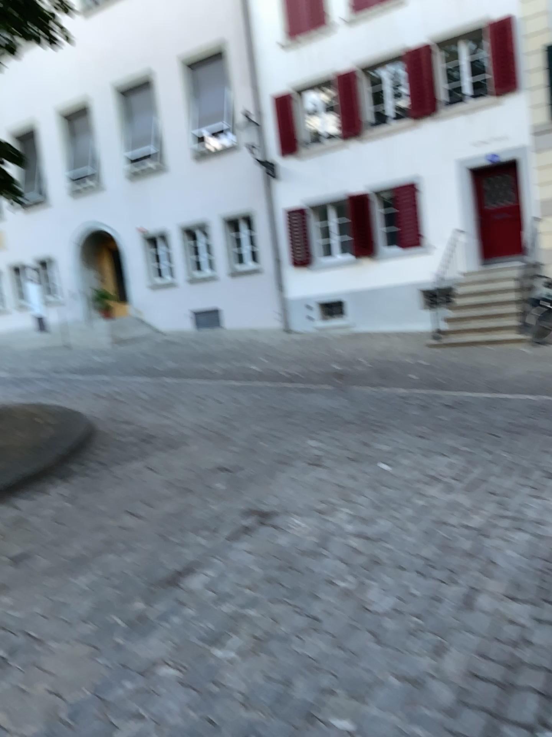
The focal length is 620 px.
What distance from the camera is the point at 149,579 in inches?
114

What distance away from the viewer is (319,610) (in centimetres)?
252

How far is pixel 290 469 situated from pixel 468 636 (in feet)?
7.89

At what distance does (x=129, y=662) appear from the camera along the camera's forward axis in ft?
7.32

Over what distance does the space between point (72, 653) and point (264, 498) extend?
1807 mm

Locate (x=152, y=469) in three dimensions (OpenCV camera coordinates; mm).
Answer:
(-944, 839, 4758)

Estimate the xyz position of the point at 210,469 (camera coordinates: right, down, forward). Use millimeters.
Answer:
(-493, 827, 4691)

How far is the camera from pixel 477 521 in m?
3.39

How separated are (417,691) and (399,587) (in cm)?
71

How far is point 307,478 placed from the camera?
14.3ft

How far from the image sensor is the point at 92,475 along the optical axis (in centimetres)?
469

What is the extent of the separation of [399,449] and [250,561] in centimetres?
225

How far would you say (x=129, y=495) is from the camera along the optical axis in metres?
4.16

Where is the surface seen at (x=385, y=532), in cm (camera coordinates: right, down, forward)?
(59, 92, 330)

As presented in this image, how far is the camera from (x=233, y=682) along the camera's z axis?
2086mm

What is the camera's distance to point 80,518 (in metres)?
3.77

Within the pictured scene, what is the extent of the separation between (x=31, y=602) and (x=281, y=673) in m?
1.29
